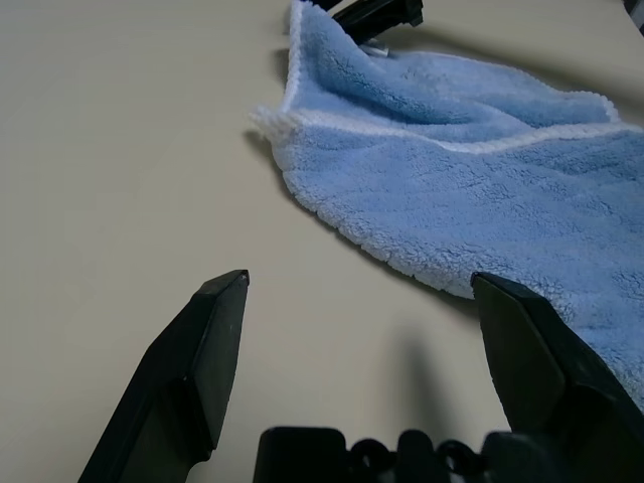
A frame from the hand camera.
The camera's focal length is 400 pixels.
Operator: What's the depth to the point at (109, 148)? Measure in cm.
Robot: I'd say 21.6cm.
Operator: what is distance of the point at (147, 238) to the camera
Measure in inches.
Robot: Around 7.0in.
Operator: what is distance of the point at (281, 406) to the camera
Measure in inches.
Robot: That's 5.3in.
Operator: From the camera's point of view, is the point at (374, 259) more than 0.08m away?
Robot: Yep
